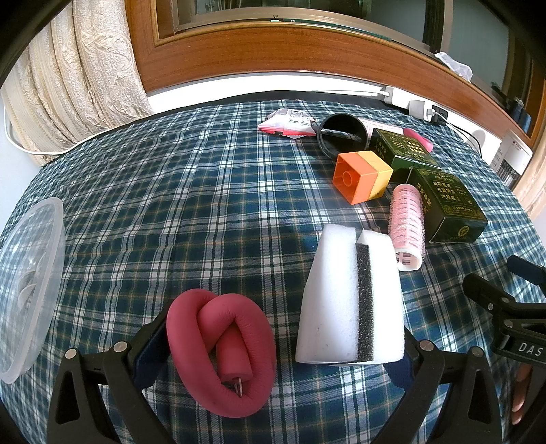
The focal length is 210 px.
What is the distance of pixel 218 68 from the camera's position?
0.292 meters

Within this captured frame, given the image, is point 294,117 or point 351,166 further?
point 294,117

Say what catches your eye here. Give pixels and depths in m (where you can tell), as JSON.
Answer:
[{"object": "twisted dark red foam roller", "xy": [222, 348], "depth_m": 0.085}, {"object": "plaid tablecloth", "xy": [191, 212], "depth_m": 0.159}, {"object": "pink hair roller", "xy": [407, 222], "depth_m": 0.121}, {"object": "clear plastic container", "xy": [30, 273]}, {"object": "black strip", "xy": [364, 304], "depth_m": 0.068}, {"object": "curtain", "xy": [75, 85]}]

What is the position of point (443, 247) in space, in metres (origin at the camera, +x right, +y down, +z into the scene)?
(0.145, 0.006, 0.137)

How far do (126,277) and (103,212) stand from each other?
10.0cm

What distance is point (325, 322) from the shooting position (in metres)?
0.066

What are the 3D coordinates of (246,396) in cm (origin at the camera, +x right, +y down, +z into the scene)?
(-1.2, 6.8, 7.2)

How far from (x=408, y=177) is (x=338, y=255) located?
0.474 ft

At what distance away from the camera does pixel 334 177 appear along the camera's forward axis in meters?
0.174

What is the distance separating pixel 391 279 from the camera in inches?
2.90

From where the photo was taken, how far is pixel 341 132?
18.0 cm

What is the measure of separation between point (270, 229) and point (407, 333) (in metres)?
0.109

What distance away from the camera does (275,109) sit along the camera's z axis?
0.983 ft

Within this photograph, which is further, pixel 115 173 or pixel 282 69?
pixel 282 69

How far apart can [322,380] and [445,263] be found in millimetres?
132

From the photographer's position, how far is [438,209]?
12.2 centimetres

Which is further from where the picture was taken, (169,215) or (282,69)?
(282,69)

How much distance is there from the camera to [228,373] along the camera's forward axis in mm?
77
